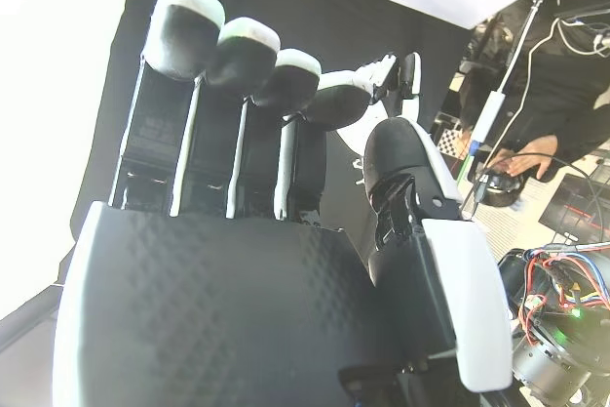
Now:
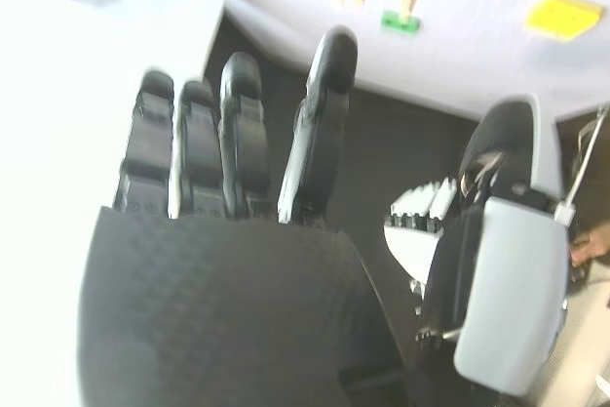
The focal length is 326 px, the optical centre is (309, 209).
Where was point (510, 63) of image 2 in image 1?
out of view
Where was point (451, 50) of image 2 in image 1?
out of view
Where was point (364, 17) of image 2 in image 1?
out of view
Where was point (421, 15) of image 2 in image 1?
out of view
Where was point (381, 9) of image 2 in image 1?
out of view
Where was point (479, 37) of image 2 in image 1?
out of view
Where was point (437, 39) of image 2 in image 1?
out of view
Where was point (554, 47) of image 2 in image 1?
out of view
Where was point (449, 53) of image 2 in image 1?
out of view
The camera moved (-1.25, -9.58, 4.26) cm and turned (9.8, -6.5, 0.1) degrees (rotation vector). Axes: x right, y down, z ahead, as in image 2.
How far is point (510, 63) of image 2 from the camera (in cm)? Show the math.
Same point in image 1: out of view, so can't triangulate
Depth ≈ 41.5 cm
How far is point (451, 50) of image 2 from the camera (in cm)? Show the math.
Same point in image 1: out of view, so can't triangulate
Depth ≈ 43.5 cm
